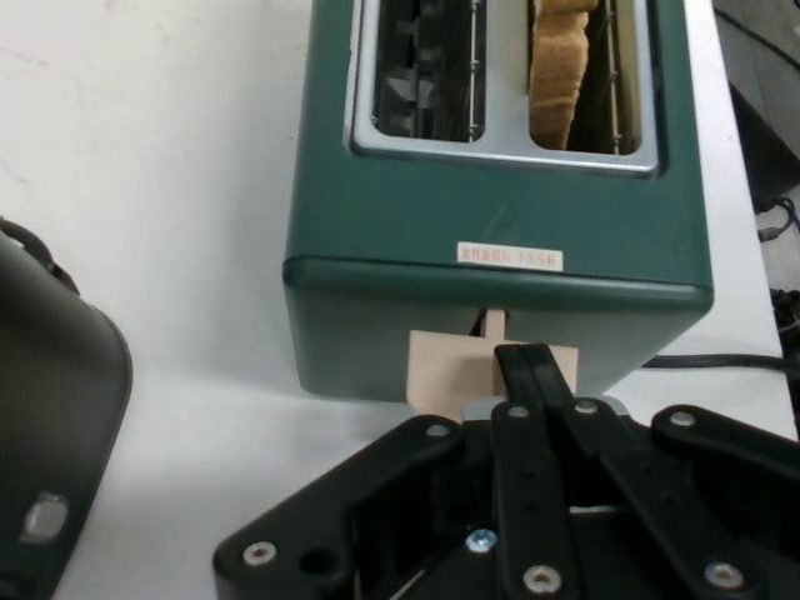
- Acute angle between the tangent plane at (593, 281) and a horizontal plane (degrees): 23
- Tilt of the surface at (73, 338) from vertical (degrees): 3
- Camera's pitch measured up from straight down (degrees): 21
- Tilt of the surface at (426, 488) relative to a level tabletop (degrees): 59
